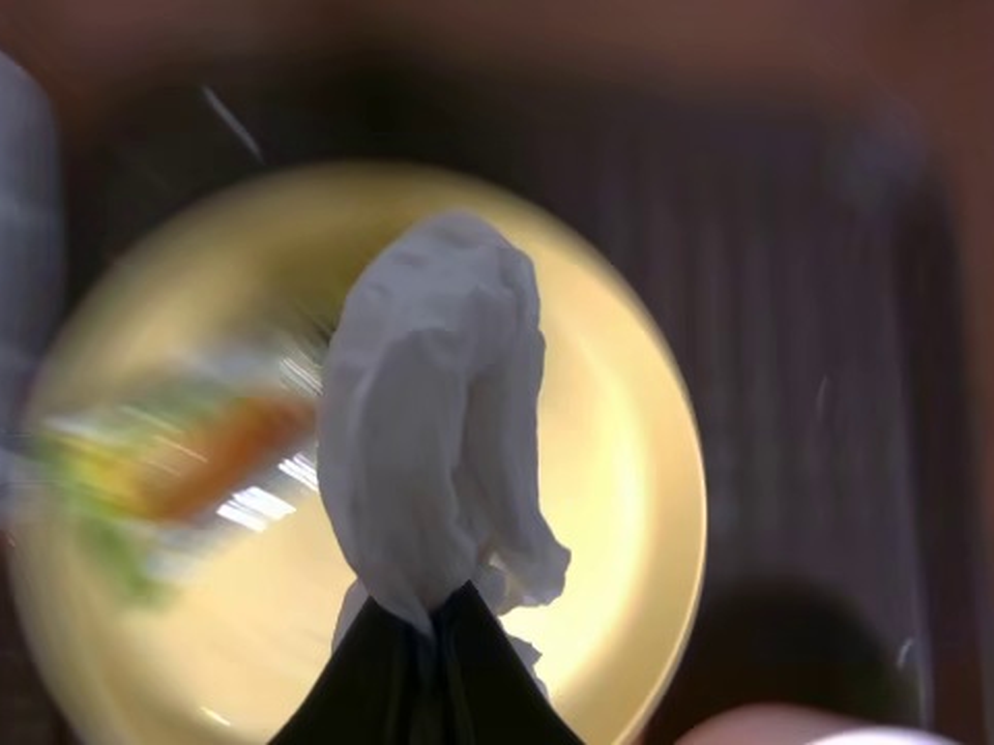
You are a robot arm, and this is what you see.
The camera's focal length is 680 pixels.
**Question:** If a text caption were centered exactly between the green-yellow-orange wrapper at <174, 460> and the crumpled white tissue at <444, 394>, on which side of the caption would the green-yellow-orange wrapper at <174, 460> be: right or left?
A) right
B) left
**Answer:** B)

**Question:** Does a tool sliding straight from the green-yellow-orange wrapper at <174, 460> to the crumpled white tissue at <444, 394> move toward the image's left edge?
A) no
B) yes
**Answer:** A)

